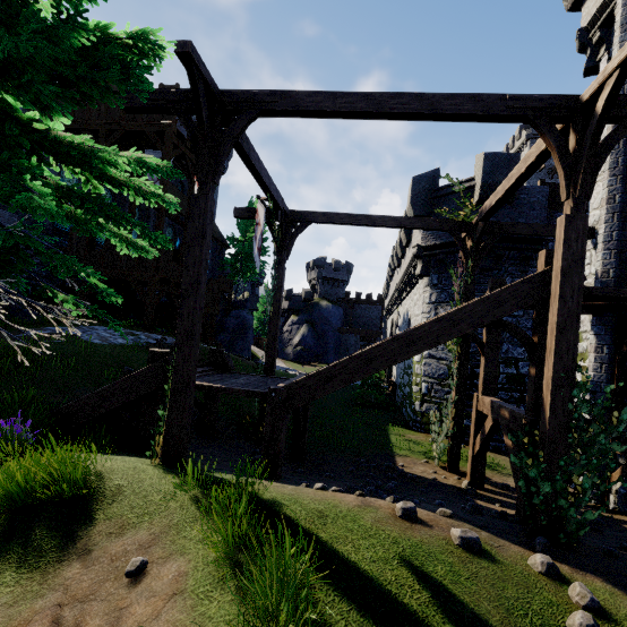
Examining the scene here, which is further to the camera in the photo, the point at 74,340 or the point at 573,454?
the point at 74,340

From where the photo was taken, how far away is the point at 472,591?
352cm

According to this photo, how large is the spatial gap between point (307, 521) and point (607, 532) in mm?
6303

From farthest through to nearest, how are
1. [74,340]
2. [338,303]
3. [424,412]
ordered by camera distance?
[338,303], [424,412], [74,340]

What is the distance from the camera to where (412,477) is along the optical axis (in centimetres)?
950

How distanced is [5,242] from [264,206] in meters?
8.46

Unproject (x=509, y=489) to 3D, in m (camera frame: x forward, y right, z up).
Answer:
(9.55, 5.40, -4.84)

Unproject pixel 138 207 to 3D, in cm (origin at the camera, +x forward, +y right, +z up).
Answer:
(2878, -1342, 809)

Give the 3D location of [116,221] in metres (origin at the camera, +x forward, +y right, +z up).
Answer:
(4.67, -2.46, 1.14)

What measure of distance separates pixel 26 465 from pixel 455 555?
221 inches

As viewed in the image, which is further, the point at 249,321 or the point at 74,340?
the point at 249,321

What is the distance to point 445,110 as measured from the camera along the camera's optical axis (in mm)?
6004

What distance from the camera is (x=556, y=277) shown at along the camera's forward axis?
5601 millimetres

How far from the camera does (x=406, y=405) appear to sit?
747 inches

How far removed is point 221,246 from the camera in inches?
1700

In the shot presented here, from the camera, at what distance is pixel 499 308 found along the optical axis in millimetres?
6741

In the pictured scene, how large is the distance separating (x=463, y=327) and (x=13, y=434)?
831 centimetres

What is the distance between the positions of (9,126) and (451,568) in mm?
6939

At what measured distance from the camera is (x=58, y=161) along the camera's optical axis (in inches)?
185

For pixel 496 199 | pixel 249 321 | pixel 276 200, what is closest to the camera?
pixel 496 199

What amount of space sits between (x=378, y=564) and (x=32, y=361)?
1106cm

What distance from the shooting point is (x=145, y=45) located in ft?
13.1
